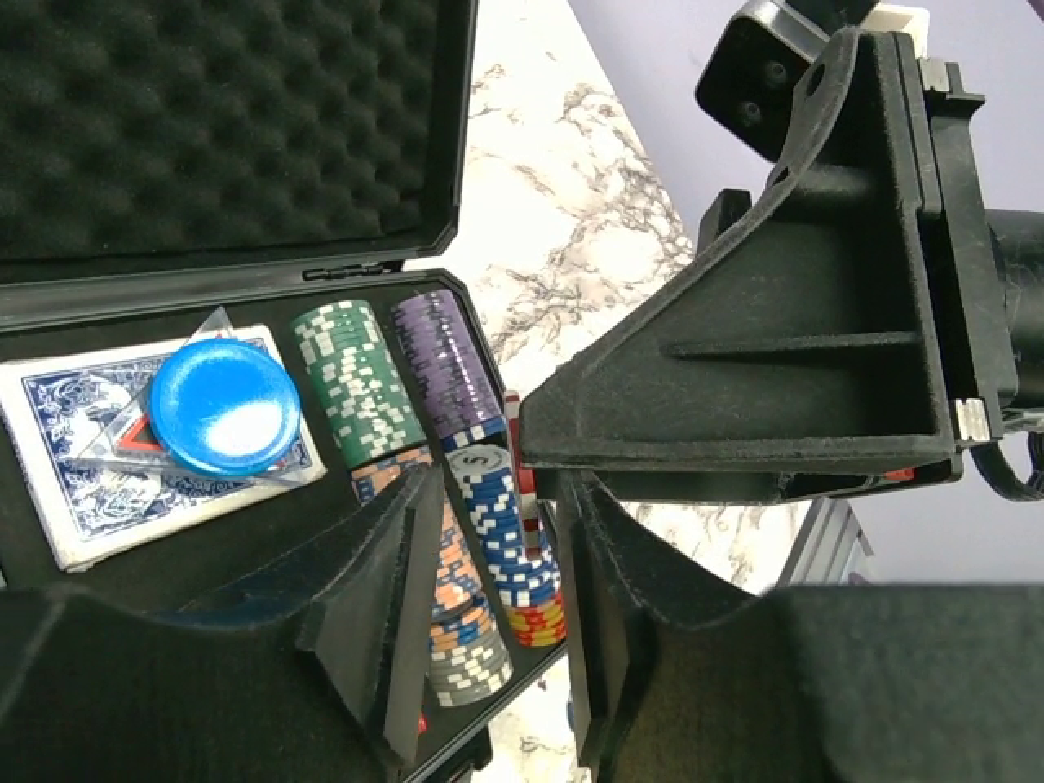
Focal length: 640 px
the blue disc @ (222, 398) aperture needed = 4.9 centimetres
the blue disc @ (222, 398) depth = 21.8 centimetres
